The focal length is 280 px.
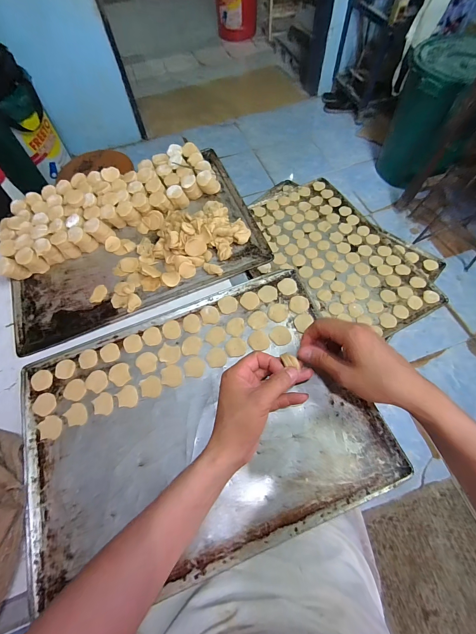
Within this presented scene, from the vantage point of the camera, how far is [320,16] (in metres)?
1.727

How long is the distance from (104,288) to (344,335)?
400 mm

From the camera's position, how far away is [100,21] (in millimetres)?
1439

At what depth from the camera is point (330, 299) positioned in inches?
23.48

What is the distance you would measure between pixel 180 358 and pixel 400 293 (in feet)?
1.574

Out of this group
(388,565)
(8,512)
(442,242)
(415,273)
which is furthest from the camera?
(442,242)

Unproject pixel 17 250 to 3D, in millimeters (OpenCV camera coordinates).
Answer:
(-388, -116, 488)

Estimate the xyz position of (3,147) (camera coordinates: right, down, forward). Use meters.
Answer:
(-1.186, -0.856, 1.404)

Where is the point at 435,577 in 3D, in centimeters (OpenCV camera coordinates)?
(63.5, 83.6, 89.0)

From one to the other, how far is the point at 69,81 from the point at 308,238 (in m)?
1.826

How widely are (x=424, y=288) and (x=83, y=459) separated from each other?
2.268 feet

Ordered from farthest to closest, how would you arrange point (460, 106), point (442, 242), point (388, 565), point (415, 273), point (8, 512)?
point (442, 242)
point (460, 106)
point (388, 565)
point (415, 273)
point (8, 512)

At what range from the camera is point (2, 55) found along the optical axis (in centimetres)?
124.7

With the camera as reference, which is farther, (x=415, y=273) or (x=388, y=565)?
(x=388, y=565)

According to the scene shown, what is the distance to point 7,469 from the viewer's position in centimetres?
35.6

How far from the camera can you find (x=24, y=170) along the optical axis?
1494mm

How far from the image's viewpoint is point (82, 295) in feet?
1.598

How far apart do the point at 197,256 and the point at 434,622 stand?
4.219 feet

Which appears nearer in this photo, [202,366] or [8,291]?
[202,366]

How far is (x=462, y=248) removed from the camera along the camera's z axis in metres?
1.406

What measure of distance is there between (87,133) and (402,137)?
6.158ft

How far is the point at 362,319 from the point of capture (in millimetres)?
574

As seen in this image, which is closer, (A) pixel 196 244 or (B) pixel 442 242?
(A) pixel 196 244
